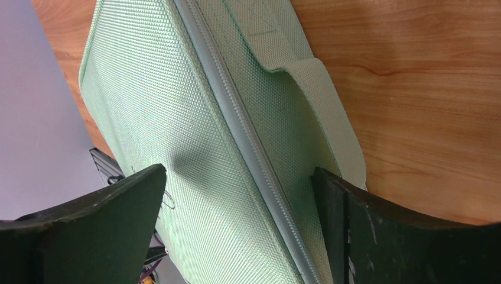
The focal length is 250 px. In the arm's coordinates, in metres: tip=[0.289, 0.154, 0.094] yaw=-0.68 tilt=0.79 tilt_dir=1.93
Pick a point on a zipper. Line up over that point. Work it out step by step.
Zipper: pixel (230, 103)
Going straight down, the gripper lands at: (237, 171)
Error right in the image ≈ 0.007 m, ignoring height (the point only appears left of the landing spot because of the viewpoint)
Error up in the image ≈ 0.047 m
Image right, in the arm's axes = (cos(yaw), sin(yaw)) = (cos(-0.68), sin(-0.68)) = (0.778, -0.629)
Image up, in the arm's axes = (-sin(yaw), cos(yaw)) = (0.629, 0.778)
Move = error right × image right + error up × image up = 0.007 × (0.778, -0.629) + 0.047 × (0.629, 0.778) = (0.035, 0.032) m
Target = tip + move = (0.289, 0.154) + (0.035, 0.032) = (0.324, 0.186) m
Length of the move = √(0.035² + 0.032²) = 0.047 m
Lined up to begin with (within 0.02 m)? 0.047 ≥ 0.02, so no
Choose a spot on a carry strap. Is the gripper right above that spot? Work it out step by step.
Carry strap: pixel (279, 57)
Going straight down, the gripper lands at: (237, 171)
Error right in the image ≈ 0.010 m
Error up in the image ≈ 0.062 m
Image right, in the arm's axes = (cos(yaw), sin(yaw)) = (cos(-0.68), sin(-0.68)) = (0.778, -0.629)
Image up, in the arm's axes = (-sin(yaw), cos(yaw)) = (0.629, 0.778)
Move = error right × image right + error up × image up = 0.010 × (0.778, -0.629) + 0.062 × (0.629, 0.778) = (0.047, 0.042) m
Target = tip + move = (0.289, 0.154) + (0.047, 0.042) = (0.336, 0.196) m
Length of the move = √(0.047² + 0.042²) = 0.063 m
Lined up (within 0.02 m)? 0.063 ≥ 0.02, so no
